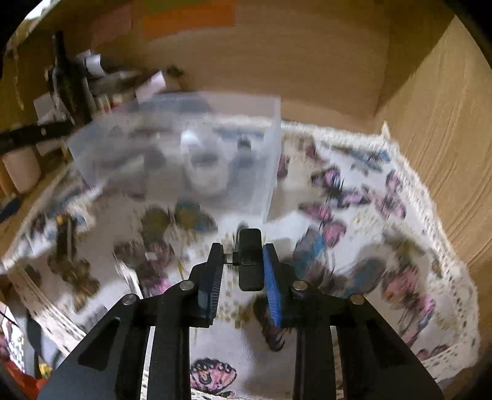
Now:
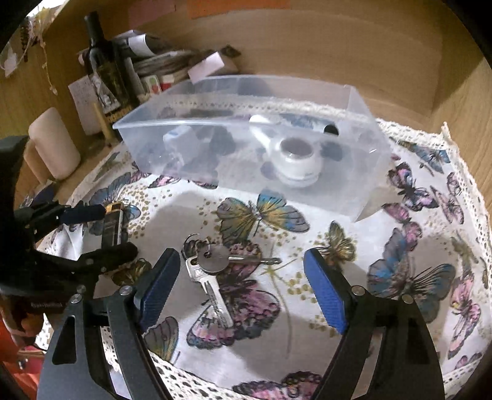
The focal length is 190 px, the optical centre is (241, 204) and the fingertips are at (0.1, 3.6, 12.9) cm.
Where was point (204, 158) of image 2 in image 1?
[137, 172]
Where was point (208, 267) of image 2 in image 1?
[130, 264]
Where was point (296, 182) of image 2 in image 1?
[204, 191]
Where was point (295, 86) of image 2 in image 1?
[230, 103]
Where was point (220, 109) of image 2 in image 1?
[161, 126]
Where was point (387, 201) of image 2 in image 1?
[306, 201]
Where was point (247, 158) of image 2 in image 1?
[173, 170]
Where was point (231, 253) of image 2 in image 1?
[148, 252]
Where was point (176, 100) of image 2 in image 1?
[123, 120]
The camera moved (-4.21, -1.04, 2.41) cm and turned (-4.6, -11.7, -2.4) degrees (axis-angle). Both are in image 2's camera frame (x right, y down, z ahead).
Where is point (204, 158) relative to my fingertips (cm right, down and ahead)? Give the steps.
Match in image 1: (137, 172)
Lens distortion: too large to triangulate
Estimated depth ~ 16.1 cm
Right of the camera = (x - centre x) * depth / focal length = (204 - 241) * 16.1 / 190 = -3.1 cm
Down from the camera = (y - centre y) * depth / focal length = (158 - 204) * 16.1 / 190 = -3.9 cm
From the fingertips = (right, down, depth) - fingertips = (-3.1, -3.9, 16.1) - (0.1, 3.6, 12.9) = (-3.2, -7.5, 3.2) cm
Would the fingertips close on that exact spot? no
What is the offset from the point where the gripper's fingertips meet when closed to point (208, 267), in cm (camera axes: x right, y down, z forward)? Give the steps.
Match in image 1: (130, 264)
Lens distortion: too large to triangulate
Estimated depth ~ 13.3 cm
Right of the camera ~ -2.4 cm
Down from the camera ~ 4.7 cm
From the fingertips = (right, down, depth) - fingertips = (-2.4, 4.7, 13.3) - (0.1, 3.6, 12.9) = (-2.5, 1.1, 0.4) cm
Would the fingertips close on that exact spot? maybe
